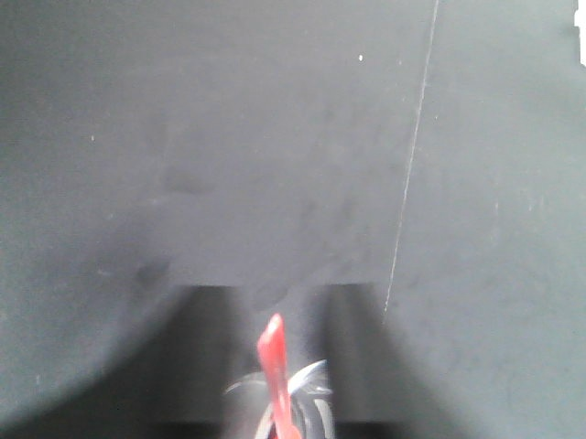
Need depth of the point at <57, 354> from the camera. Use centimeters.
Looks like 17.3 cm.
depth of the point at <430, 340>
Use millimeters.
241 mm from the camera.
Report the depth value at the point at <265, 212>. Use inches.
9.0 in, roughly.
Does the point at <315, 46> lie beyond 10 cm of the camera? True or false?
True
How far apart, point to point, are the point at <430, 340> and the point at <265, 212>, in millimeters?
Straight line: 111 mm.
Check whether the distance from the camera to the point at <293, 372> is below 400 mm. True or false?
True
